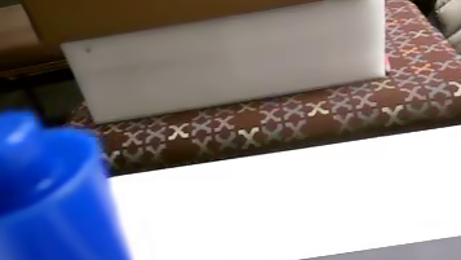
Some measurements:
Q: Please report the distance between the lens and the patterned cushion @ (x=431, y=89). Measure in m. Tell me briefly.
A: The patterned cushion @ (x=431, y=89) is at a depth of 0.555 m.
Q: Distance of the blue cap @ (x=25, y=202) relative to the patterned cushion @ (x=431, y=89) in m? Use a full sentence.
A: The distance from the patterned cushion @ (x=431, y=89) to the blue cap @ (x=25, y=202) is 0.559 m.
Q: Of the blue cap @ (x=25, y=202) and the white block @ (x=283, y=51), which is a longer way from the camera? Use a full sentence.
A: Measured from the camera, the farther of the blue cap @ (x=25, y=202) and the white block @ (x=283, y=51) is the white block.
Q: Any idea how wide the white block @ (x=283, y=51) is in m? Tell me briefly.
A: The true width of the white block @ (x=283, y=51) is 0.109 m.
